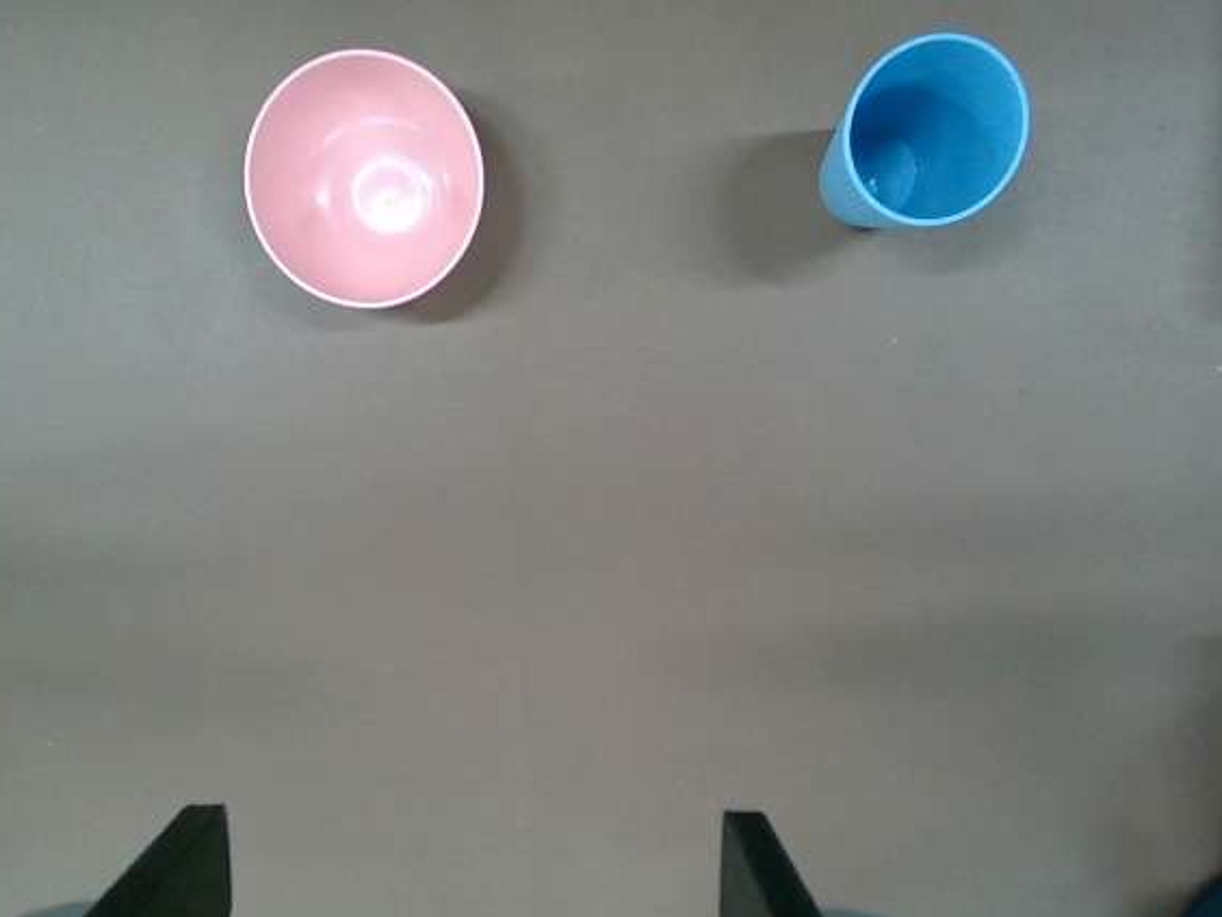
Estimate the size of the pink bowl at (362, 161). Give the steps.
True span ≈ 13.6 cm
Edge pixels: (364, 50), (364, 306)
Span in the image = 306 - 50 = 256 px
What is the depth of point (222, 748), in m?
0.600
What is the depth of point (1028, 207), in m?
0.482
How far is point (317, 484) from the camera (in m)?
0.553
